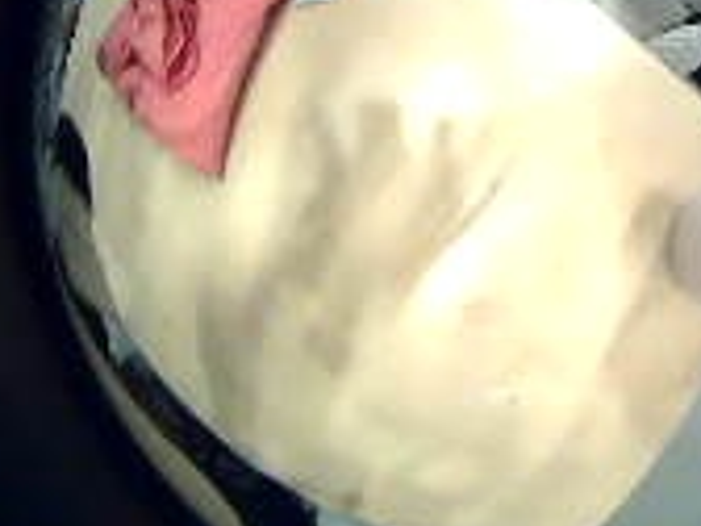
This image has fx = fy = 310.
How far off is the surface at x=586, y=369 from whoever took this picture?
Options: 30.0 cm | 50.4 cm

30.0 cm

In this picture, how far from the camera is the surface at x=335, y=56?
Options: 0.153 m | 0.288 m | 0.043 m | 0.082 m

0.288 m

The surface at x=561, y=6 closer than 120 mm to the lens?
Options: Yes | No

No

